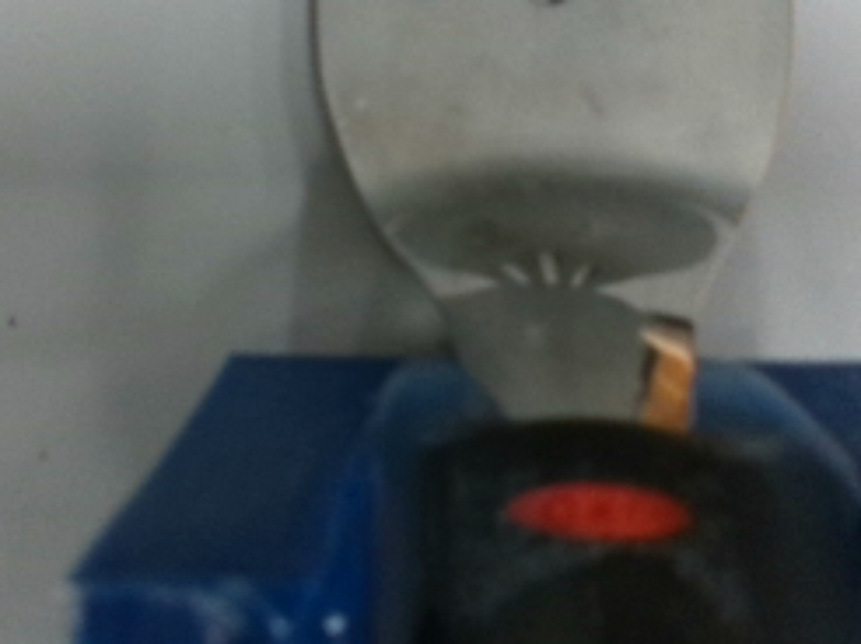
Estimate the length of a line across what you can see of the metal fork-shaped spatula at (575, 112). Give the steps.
Real span ≈ 3.6 cm
Edges: (334, 112), (778, 112)
Apparent span = 778 − 334 = 444 px
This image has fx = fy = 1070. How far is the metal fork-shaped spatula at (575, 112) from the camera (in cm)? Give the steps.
Distance = focal length × real span / apparent span = 1070 × 3.6 / 444 = 8.7 cm
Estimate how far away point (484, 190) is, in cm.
8.5
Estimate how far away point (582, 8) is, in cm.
8.9
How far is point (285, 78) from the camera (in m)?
0.10
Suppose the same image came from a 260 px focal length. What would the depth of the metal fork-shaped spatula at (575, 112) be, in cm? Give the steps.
Distance = focal length × real span / apparent span = 260 × 3.6 / 444 = 2.1 cm
